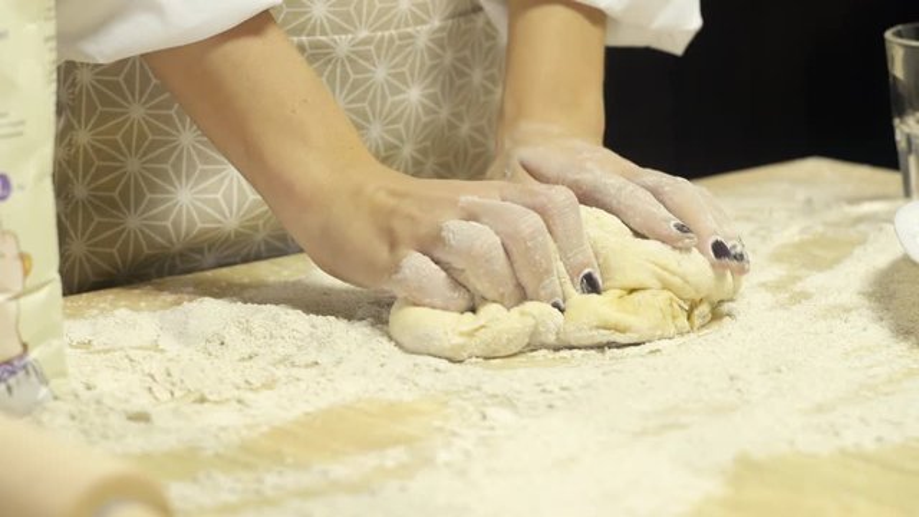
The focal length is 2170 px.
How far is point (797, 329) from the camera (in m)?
1.208
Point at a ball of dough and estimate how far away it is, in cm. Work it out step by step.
Position in the image: (588, 319)
Edge pixels: (398, 342), (728, 273)
Span in pixels = √((728 - 398)² + (342 - 273)²) = 337 px
Physical span ≈ 18.5 cm
Depth = focal length × physical span / span in pixels = 2170 × 18.5 / 337 = 119.1 cm
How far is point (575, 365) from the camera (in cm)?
116.2
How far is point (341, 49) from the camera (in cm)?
139.4
